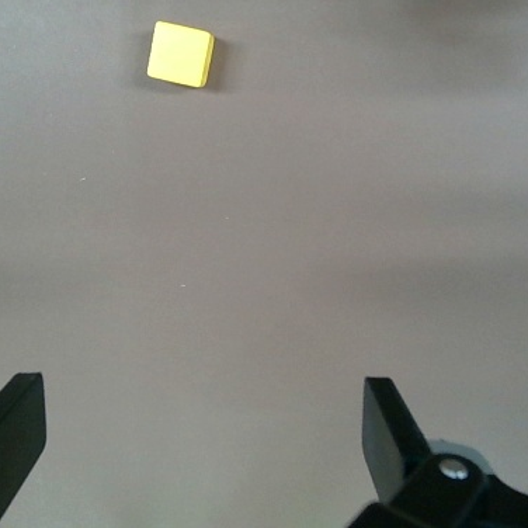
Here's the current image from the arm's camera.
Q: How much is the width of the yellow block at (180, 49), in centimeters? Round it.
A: 5 centimeters
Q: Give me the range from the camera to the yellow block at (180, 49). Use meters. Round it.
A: 0.49 meters
